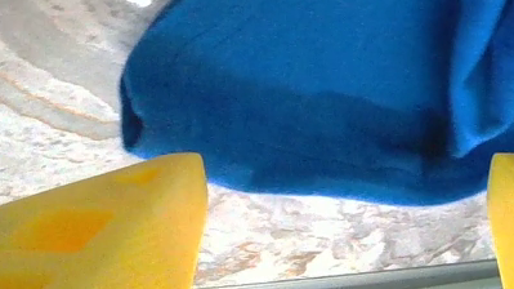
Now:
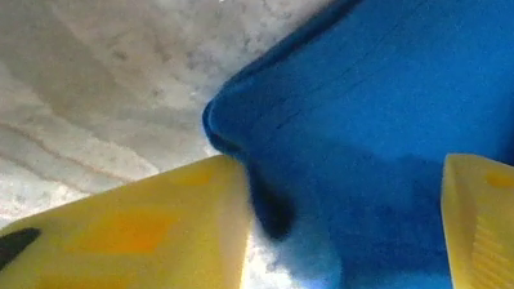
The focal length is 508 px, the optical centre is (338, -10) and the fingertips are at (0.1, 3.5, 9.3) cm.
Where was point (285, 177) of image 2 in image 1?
[214, 113]
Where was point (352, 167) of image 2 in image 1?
[278, 102]
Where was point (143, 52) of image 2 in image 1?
[74, 4]
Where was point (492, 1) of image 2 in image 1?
out of view
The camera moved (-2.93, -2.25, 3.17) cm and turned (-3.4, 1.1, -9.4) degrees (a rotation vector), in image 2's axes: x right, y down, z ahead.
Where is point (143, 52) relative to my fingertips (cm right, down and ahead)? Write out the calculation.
Same point in image 1: (74, 4)
Lens distortion: small
Corrected for the turn = (74, 4) rotated by (3.4, -1.1, 9.4) degrees = (65, -71)
Disparity in y = -71 - 52 = -123 px
Pixels from centre = -71 - (-10) = -61 px
Depth = (focal length · move down - pixels from centre · move ahead) / disparity = (508 · (-2.25) - (-61) · 3.17) / (-123) = (-1143 - (-193.37)) / (-123) = -949.63 / (-123) = 7.7 cm
Right of the camera = (x - centre x) · depth / focal length = (143 - 338) · 7.7 / 508 = -3.0 cm
Down from the camera = (y - centre y) · depth / focal length = (52 - (-10)) · 7.7 / 508 = 0.9 cm
From the fingertips = (right, down, depth) - fingertips = (-3.0, 0.9, 7.7) - (0.1, 3.5, 9.3) = (-3.1, -2.6, -1.6) cm
Between the fingers? no
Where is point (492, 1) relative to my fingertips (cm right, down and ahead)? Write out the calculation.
Same point in image 1: out of view, so can't triangulate
Depth ≈ 9.5 cm
Right of the camera = (x - centre x) · depth / focal length = (492 - 338) · 9.5 / 508 = 2.9 cm
Down from the camera = (y - centre y) · depth / focal length = (1 - (-10)) · 9.5 / 508 = 0.2 cm
From the fingertips = (right, down, depth) - fingertips = (2.9, 0.2, 9.5) - (0.1, 3.5, 9.3) = (2.8, -3.3, 0.2) cm
Between the fingers? no
